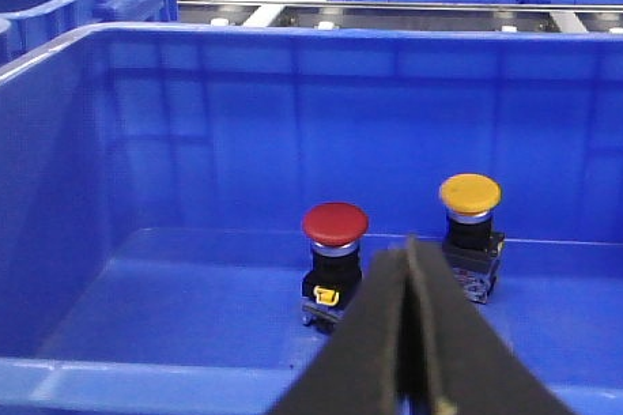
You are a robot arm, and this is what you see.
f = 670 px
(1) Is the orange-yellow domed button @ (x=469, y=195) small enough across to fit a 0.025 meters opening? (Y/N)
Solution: N
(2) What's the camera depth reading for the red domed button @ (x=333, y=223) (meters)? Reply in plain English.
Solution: About 0.394 meters.
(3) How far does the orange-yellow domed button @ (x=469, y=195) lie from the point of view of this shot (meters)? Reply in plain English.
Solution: I'd say 0.416 meters.
